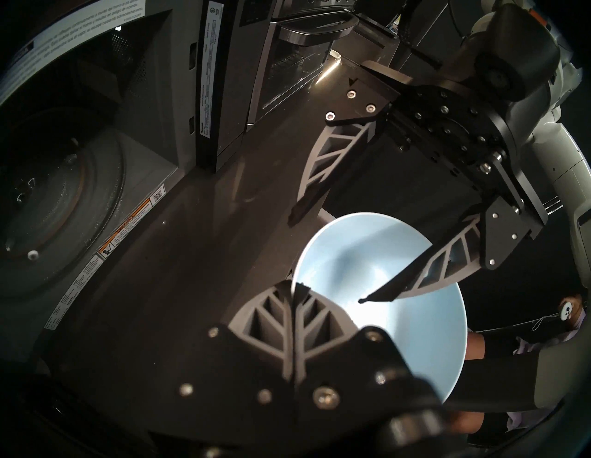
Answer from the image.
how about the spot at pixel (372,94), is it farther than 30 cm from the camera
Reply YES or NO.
NO
